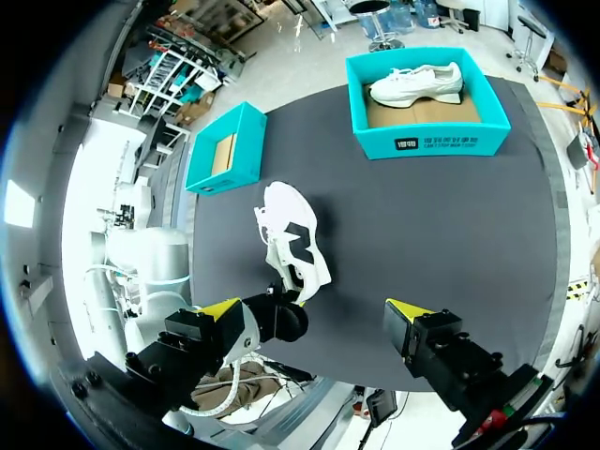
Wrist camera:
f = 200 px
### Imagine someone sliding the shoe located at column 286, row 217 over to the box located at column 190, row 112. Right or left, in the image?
left

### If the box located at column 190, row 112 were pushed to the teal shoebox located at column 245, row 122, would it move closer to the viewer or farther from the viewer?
closer

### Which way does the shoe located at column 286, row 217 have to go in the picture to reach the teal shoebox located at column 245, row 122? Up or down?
up

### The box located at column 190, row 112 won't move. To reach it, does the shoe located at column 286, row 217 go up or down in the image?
up

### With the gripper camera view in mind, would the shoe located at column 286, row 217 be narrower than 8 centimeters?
no

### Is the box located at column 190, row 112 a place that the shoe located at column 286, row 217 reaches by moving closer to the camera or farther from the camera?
farther

